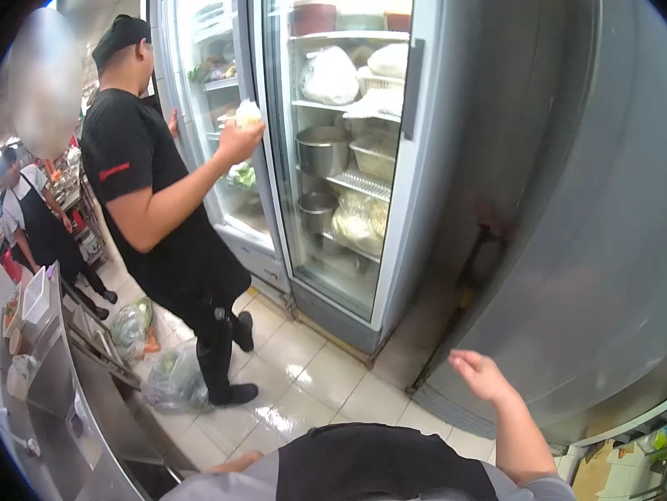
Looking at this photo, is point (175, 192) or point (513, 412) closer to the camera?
point (513, 412)

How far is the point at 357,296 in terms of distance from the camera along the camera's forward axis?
1110mm

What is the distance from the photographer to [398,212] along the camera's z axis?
0.638 m

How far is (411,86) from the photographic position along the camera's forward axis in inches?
16.14

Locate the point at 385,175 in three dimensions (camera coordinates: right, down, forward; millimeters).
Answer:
(171, -253, 823)

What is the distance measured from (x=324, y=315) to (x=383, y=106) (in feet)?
3.434

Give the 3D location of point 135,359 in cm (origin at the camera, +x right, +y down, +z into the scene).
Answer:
(-132.6, 69.5, 119.5)

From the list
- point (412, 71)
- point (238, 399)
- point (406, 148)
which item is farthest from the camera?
point (238, 399)

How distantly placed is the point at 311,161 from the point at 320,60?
1.142 feet

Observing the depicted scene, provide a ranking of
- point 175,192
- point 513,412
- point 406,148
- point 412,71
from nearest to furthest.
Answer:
point 513,412 → point 412,71 → point 175,192 → point 406,148

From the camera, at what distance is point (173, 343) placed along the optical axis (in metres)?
1.421

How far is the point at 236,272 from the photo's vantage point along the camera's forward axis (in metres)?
0.844

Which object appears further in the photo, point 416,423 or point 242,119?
point 416,423

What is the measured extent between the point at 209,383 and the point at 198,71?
151.8 cm

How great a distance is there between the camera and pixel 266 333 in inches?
62.23

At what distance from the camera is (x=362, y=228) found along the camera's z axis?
0.865 m

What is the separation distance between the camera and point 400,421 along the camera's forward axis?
1132 millimetres

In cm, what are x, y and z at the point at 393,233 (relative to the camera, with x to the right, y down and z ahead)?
(16.5, -4.7, 69.4)

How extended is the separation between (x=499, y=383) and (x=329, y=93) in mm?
807

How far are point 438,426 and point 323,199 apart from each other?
1281 millimetres

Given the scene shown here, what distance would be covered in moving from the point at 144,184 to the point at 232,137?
22.0 cm

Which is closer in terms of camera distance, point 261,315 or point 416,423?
point 416,423

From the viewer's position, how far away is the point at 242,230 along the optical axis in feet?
4.631
